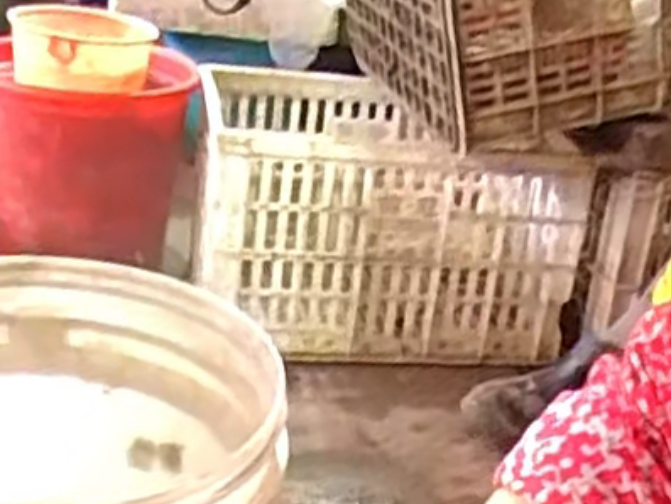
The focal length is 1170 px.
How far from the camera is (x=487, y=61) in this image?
131.8cm

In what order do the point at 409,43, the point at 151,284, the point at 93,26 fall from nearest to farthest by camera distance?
the point at 151,284
the point at 409,43
the point at 93,26

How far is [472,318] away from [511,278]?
0.257 feet

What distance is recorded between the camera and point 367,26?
1691 mm

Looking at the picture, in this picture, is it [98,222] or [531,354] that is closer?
[531,354]

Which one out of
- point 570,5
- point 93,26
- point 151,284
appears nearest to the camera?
point 151,284

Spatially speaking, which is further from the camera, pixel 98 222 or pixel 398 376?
pixel 98 222

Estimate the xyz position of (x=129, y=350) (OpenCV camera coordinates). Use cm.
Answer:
(-14.3, 6.9, 82.3)

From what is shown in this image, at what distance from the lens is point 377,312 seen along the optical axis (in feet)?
5.220

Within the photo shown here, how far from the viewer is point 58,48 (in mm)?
1570

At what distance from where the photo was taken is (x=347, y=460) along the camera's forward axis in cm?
134.2

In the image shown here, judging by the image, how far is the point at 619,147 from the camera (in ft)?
4.692

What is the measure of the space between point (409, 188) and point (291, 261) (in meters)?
0.180

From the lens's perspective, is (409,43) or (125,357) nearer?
(125,357)

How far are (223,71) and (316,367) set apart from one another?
497mm

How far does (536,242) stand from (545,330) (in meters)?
0.133

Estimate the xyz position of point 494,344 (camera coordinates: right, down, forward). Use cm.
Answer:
(22.1, 12.8, 161.6)

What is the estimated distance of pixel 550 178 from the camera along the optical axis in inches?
60.28

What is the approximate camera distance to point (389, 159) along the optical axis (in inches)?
58.68

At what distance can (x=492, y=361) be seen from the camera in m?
1.625

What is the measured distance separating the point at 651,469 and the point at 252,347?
443 mm

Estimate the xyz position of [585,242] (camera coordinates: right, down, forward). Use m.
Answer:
(0.339, -0.013, 1.566)

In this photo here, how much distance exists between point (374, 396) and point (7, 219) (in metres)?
0.615
